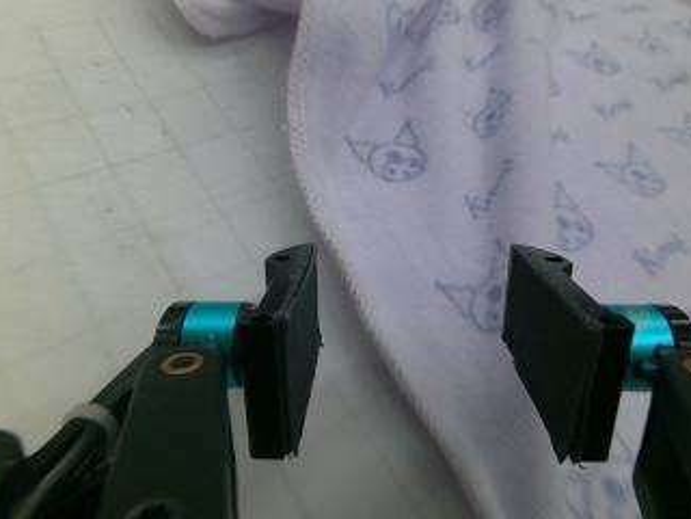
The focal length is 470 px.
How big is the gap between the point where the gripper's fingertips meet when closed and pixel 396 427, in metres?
0.032

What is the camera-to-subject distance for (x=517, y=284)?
0.094 meters

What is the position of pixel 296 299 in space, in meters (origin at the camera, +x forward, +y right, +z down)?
(0.078, -0.008, 0.007)

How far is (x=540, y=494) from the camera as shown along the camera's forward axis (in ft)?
0.290

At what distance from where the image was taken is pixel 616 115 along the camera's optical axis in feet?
0.685

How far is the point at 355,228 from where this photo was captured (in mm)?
127

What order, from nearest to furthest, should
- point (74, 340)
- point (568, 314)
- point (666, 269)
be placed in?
point (568, 314)
point (74, 340)
point (666, 269)

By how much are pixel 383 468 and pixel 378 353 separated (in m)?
0.025

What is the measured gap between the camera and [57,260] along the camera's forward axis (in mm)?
118

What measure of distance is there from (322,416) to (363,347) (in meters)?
0.019

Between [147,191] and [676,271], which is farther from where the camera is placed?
[676,271]

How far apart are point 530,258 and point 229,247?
0.079 meters

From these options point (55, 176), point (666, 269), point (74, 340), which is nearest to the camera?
point (74, 340)

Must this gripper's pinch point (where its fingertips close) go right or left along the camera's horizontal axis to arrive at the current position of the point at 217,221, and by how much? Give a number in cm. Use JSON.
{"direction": "left", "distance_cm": 5.1}

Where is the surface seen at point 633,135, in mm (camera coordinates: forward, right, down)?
(203, 129, -56)

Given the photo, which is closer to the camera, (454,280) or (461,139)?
(454,280)

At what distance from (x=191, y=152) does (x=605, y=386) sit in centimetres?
12.8

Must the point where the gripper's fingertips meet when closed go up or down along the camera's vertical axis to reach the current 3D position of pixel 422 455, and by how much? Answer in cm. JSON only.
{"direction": "down", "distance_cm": 3.7}

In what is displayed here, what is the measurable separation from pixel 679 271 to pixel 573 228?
41 millimetres

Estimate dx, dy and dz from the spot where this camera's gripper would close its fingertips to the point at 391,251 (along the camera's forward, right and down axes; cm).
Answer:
(1.1, -0.3, -0.9)

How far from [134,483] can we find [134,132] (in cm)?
12.5

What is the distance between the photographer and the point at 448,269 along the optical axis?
4.90 inches

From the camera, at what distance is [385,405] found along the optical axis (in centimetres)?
11.3

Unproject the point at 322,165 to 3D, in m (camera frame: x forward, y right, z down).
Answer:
(0.137, -0.006, -0.027)

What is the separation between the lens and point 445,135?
163 millimetres

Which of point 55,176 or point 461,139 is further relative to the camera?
point 461,139

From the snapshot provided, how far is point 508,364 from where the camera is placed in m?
0.105
